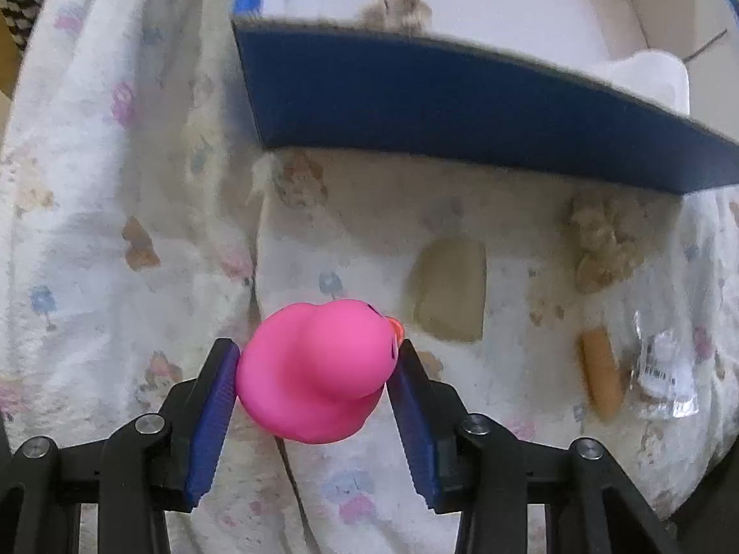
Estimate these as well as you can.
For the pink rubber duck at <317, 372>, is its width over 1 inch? Yes
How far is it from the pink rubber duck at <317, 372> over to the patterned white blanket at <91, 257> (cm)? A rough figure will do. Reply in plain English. Taking depth into account, the pink rubber duck at <317, 372> and the patterned white blanket at <91, 257> are 12 centimeters apart.
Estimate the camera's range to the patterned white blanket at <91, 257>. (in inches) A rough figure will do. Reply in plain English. The distance from the camera to the patterned white blanket at <91, 257> is 6 inches.
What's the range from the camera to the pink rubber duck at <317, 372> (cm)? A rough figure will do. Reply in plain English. Looking through the camera, the pink rubber duck at <317, 372> is about 10 centimeters away.
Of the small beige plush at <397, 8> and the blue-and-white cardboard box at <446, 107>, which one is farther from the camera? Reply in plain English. Of the blue-and-white cardboard box at <446, 107> and the small beige plush at <397, 8>, the one with the larger depth is the small beige plush.
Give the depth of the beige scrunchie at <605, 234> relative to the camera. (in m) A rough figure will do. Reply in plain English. In camera coordinates, the beige scrunchie at <605, 234> has a depth of 0.18 meters.
